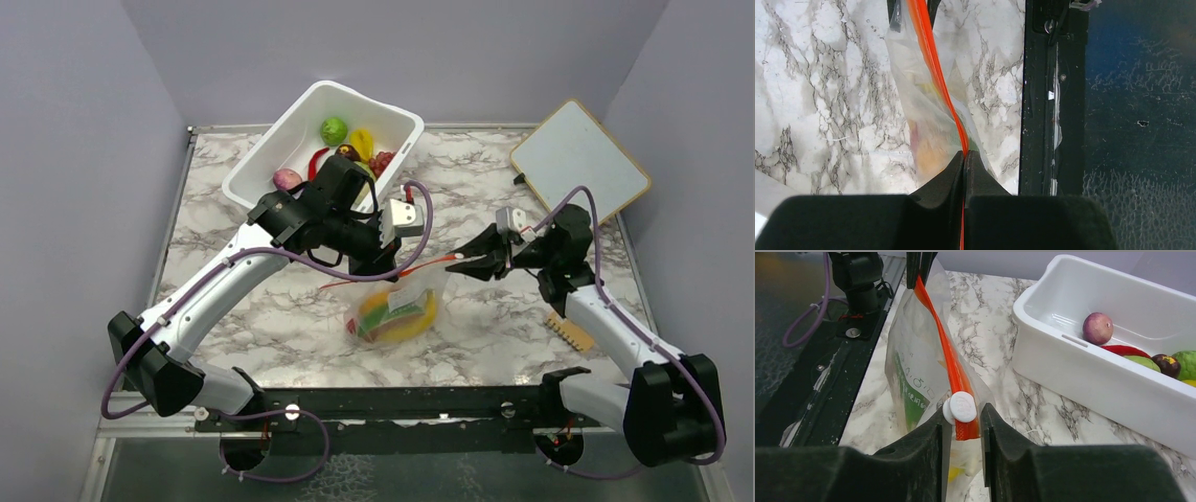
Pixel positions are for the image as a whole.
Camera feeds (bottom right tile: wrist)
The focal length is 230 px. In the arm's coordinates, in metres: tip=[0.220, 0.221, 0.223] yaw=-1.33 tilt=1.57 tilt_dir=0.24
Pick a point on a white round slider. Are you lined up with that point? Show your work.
White round slider: pixel (963, 407)
Where the gripper would land, going straight down: (966, 406)
Gap right in the picture ≈ -0.004 m
Gap up in the picture ≈ -0.016 m
Picture right, in the arm's axes = (cos(yaw), sin(yaw)) = (cos(-1.33), sin(-1.33)) = (0.238, -0.971)
Picture up, in the arm's axes = (-sin(yaw), cos(yaw)) = (0.971, 0.238)
Move = gap right * picture right + gap up * picture up = -0.004 * (0.238, -0.971) + (-0.016) * (0.971, 0.238) = (-0.016, 0.000) m
Target = tip + move = (0.220, 0.221) + (-0.016, 0.000) = (0.204, 0.221) m
Distance to move = sqrt((-0.016)^2 + 0.000^2) = 0.016 m
Lined up (within 0.02 m)? 0.016 < 0.02, so yes
